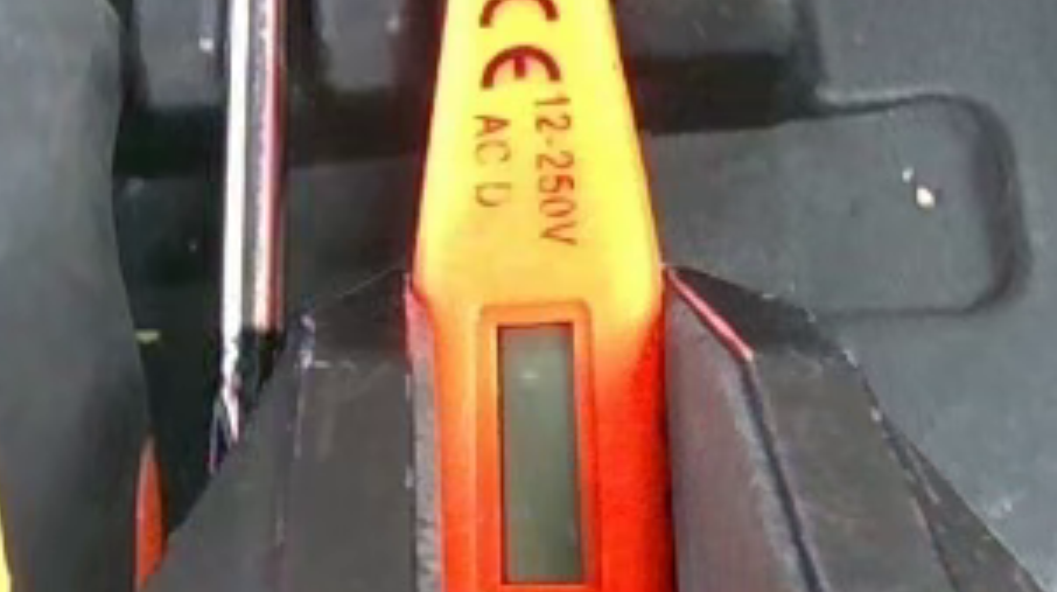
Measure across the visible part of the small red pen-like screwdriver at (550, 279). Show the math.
Actual size ≈ 1.6 cm
Edge pixels: (415, 285), (660, 275)
Size in the image = √((660 − 415)² + (285 − 275)²) = 245 px
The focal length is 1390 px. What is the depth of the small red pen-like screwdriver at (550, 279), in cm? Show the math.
Depth = focal length × actual size / size in the image = 1390 × 1.6 / 245 = 9.1 cm
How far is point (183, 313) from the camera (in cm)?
11.4
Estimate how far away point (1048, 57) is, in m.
0.12
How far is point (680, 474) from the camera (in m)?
0.09
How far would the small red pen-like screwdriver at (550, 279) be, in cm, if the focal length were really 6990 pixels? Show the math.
Depth = focal length × actual size / size in the image = 6990 × 1.6 / 245 = 45.6 cm
